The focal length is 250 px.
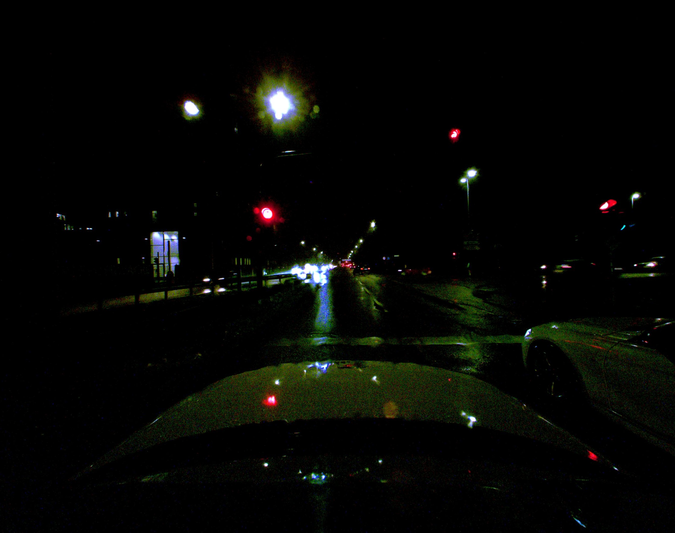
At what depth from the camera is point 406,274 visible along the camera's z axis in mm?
32563

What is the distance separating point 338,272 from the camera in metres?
42.2

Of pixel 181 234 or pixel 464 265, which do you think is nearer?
pixel 181 234

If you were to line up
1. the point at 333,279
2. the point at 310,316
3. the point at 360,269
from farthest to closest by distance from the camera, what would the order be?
the point at 333,279 → the point at 360,269 → the point at 310,316

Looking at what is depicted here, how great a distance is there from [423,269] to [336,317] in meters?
26.5

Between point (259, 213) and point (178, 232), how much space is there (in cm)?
4186

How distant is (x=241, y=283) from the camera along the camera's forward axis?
1346 centimetres

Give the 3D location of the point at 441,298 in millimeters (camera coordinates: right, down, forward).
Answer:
(4236, 1439, 10843)

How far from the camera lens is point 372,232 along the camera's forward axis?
67892mm

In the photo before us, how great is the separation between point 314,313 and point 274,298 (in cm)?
261

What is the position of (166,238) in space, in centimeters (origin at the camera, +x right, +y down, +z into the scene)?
(-1973, -291, 2837)

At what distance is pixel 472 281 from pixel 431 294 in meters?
9.02

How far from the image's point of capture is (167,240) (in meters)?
28.4

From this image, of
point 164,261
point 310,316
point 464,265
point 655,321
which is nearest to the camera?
point 655,321

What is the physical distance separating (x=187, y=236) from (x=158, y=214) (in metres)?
6.12

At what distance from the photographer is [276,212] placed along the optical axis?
8932mm

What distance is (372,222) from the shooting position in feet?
193

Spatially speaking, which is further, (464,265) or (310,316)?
(464,265)

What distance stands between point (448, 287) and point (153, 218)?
157 ft

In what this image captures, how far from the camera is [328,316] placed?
7868 millimetres

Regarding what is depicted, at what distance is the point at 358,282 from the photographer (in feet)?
69.1

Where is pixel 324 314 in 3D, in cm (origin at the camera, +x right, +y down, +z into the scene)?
(-56, 158, 812)

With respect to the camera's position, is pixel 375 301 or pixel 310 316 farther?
pixel 375 301
